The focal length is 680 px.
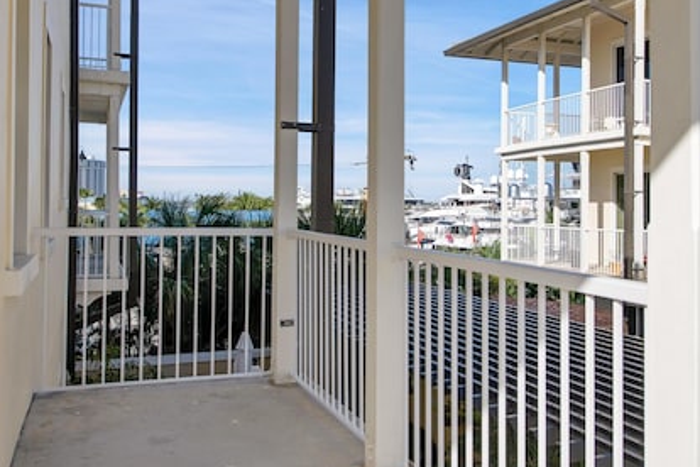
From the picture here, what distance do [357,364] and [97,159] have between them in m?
9.17

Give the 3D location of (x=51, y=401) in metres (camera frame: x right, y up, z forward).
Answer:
(-1.57, -0.89, 3.74)

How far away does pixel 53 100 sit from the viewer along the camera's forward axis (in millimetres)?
4627

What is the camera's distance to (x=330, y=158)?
15.5 ft

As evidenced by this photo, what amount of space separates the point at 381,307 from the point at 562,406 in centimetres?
100

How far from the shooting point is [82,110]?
32.8 ft

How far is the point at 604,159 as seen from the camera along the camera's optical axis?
11.0 m

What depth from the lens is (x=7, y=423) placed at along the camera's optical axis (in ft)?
8.79

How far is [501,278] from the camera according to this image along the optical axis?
1958 millimetres

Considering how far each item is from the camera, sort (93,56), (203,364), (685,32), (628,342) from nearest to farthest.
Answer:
1. (685,32)
2. (628,342)
3. (203,364)
4. (93,56)

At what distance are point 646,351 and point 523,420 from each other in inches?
27.5

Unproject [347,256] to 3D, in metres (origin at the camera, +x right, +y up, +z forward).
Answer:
(-0.01, -0.11, 3.31)

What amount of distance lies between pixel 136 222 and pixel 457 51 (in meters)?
6.90

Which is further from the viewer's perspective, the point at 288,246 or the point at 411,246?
the point at 288,246

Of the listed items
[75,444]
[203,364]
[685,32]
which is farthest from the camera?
[203,364]

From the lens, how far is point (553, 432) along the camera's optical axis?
3.13 metres

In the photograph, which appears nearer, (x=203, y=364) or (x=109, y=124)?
(x=203, y=364)

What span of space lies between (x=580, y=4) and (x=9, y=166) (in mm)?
8447

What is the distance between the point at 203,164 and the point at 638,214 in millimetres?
11255

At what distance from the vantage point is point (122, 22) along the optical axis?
30.1 ft

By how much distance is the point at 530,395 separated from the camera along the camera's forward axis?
3.55m

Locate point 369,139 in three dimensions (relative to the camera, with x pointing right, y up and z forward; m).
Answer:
(0.08, 0.37, 2.67)
